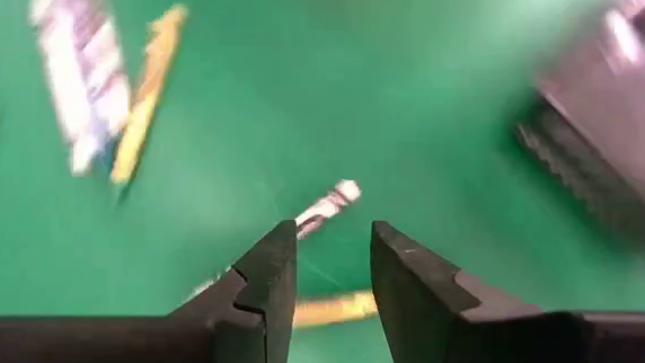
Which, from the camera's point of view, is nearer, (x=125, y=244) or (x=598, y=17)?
(x=125, y=244)

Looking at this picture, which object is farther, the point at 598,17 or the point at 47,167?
the point at 598,17

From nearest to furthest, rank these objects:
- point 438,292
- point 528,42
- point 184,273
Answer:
1. point 438,292
2. point 184,273
3. point 528,42

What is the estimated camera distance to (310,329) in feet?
0.515

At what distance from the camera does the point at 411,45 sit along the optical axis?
6.97 inches

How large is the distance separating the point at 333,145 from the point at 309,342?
0.283ft

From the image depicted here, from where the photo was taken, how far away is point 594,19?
0.182 metres

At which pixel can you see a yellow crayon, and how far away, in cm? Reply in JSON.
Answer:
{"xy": [330, 309], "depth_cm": 15.8}

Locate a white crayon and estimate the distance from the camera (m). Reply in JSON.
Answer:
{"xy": [326, 204], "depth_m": 0.159}

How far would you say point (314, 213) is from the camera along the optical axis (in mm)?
159

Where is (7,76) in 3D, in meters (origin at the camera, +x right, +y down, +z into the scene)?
(-0.151, -0.050, 0.167)

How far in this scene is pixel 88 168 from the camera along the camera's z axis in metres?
0.162

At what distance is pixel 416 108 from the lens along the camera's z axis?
0.173 metres

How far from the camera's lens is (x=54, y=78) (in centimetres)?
16.6

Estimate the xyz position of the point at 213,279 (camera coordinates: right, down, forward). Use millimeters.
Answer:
(-48, 43, 158)

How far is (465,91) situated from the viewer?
0.175 metres

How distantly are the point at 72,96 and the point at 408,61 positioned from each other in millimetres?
158

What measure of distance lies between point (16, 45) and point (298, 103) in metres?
0.140

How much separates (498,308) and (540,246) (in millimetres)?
125
